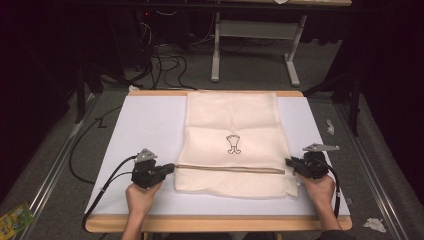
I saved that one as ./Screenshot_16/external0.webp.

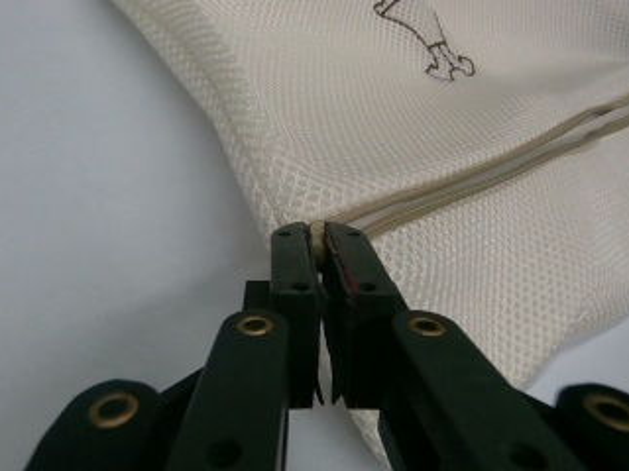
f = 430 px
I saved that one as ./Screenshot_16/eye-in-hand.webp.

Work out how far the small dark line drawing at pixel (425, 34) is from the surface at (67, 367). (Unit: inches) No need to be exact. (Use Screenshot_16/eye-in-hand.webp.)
10 inches
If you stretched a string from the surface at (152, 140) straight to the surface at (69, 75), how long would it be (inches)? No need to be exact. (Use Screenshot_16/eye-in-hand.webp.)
2 inches
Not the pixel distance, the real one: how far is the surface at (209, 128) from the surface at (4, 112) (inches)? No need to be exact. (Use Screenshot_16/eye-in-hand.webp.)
3 inches
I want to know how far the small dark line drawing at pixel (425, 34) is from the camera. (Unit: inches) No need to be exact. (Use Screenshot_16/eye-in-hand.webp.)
11 inches
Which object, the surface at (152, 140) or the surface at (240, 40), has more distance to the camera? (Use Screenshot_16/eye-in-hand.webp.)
the surface at (240, 40)
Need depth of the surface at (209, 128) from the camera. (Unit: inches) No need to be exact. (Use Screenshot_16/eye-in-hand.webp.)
7 inches
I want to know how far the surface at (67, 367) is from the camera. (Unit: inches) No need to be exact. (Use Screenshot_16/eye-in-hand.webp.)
5 inches
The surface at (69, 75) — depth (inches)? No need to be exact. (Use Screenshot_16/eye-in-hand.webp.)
7 inches
